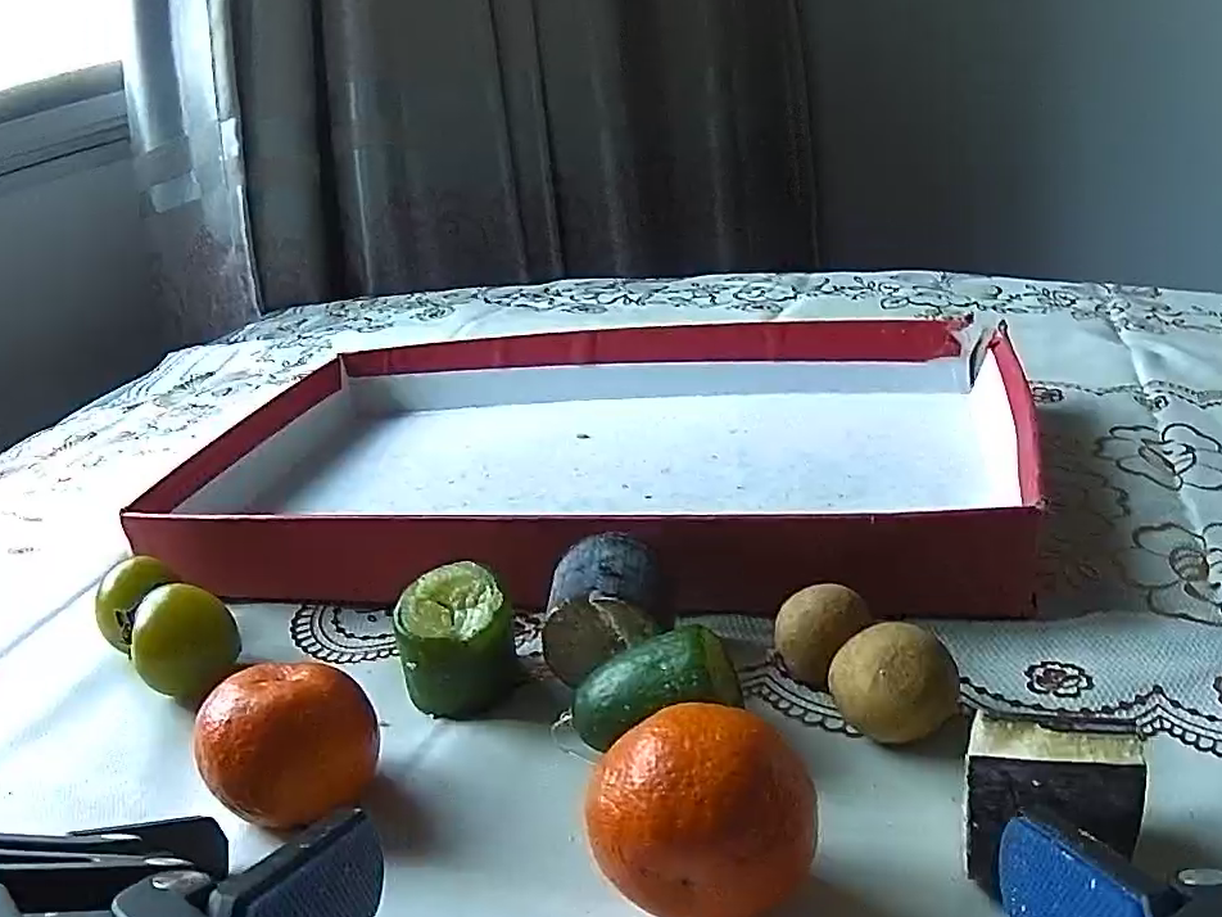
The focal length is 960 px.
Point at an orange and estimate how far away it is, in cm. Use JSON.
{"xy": [698, 813], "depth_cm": 16.2}
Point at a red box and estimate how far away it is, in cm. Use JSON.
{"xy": [763, 466], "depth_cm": 36.6}
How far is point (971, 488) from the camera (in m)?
0.338
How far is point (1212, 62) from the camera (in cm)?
88.0
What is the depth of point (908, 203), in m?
1.239
